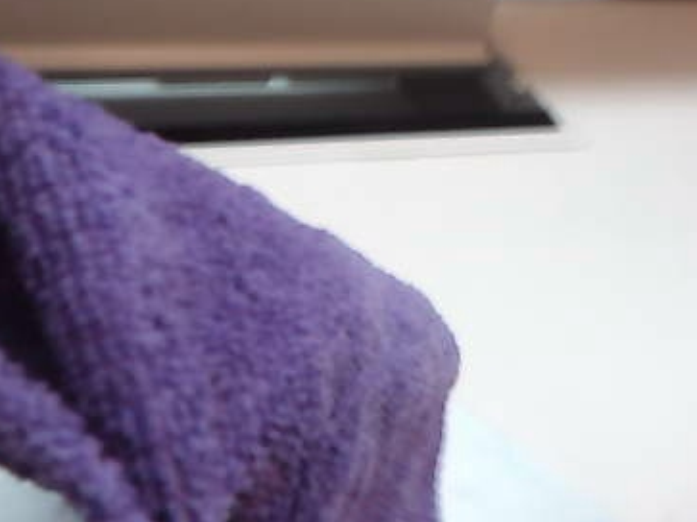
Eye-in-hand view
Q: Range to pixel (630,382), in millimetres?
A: 370 millimetres
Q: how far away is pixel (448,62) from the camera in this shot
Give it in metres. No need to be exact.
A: 0.52 metres
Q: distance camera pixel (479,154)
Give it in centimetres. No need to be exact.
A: 46 centimetres
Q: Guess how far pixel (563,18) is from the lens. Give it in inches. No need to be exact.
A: 23 inches
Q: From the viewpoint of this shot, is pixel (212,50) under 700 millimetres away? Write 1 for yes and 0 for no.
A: 1
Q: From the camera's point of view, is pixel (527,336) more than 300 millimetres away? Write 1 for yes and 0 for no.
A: 1
